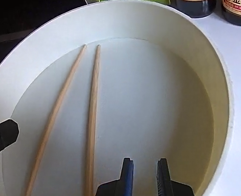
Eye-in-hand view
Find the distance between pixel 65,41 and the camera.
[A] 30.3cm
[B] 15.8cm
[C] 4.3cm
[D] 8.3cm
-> A
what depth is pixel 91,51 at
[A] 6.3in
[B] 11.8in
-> B
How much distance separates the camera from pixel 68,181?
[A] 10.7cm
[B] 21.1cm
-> B
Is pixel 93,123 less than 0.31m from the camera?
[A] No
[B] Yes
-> B
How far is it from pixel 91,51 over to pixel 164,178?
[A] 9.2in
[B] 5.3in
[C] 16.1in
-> A
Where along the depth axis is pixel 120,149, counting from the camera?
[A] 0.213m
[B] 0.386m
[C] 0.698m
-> A
